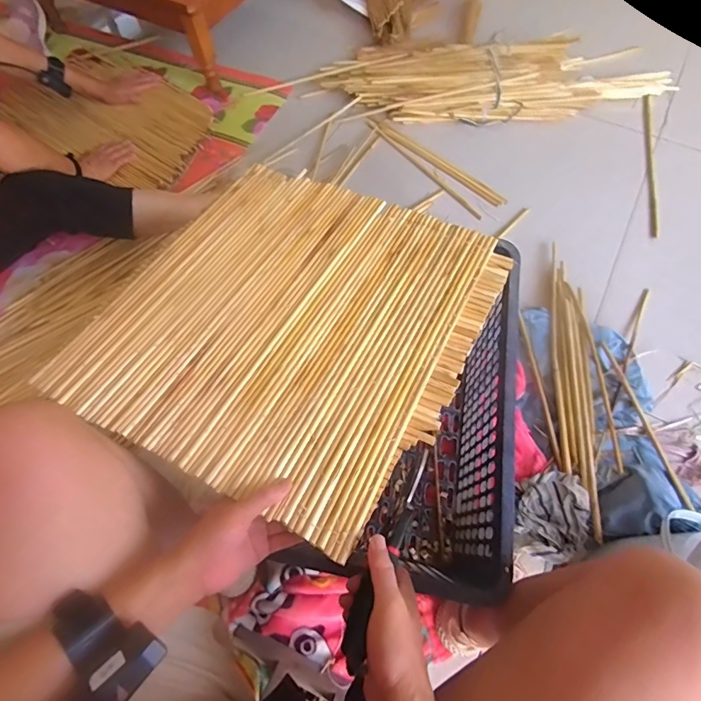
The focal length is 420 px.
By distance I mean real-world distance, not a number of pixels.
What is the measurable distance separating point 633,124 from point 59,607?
1557 millimetres

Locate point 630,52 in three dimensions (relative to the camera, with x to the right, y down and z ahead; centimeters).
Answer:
(85.9, -91.5, 128.6)

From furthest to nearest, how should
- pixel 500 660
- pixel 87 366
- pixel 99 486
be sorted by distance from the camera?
pixel 87 366, pixel 99 486, pixel 500 660

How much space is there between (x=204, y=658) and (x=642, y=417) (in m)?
0.81

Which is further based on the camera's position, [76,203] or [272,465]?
[76,203]

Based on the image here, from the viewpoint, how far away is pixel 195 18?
3.551 ft

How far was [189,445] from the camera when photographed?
0.46 m

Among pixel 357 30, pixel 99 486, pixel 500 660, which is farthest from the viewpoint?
pixel 357 30

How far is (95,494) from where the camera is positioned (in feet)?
1.28

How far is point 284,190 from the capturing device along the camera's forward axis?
27.11 inches

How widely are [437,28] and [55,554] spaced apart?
1.69m

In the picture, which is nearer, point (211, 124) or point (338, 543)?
point (338, 543)

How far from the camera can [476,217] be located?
1.03 metres

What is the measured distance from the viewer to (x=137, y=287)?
581mm

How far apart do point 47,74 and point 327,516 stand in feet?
4.42

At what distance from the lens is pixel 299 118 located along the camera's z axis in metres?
1.20

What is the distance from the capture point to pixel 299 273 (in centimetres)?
59.4

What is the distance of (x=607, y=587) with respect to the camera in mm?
314

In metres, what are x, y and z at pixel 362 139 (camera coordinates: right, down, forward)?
(0.032, -0.578, 1.152)

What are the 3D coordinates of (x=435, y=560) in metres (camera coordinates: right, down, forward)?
(0.143, 0.353, 0.704)

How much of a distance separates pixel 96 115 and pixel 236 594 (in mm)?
1300

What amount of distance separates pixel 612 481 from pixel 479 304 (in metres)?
0.44

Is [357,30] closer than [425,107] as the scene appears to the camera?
No
